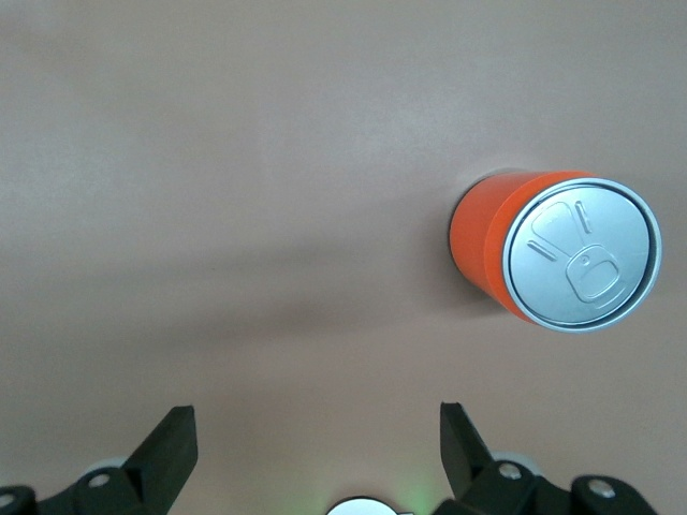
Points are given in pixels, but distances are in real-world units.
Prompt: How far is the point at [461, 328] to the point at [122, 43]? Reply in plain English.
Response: Straight-line distance, the point at [461, 328] to the point at [122, 43]: 652 mm.

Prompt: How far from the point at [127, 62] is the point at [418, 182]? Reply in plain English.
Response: A string stretched from the point at [418, 182] to the point at [127, 62] would measure 451 mm.

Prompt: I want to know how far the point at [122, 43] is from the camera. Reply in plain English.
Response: The z-distance from the camera to the point at [122, 43] is 581 mm.

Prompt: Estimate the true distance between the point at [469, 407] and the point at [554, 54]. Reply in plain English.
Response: The distance separating the point at [469, 407] and the point at [554, 54] is roughly 551 mm.

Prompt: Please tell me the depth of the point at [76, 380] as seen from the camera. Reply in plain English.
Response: The camera is separated from the point at [76, 380] by 677 mm.

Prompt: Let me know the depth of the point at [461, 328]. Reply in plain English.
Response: In camera coordinates, the point at [461, 328] has a depth of 657 mm.

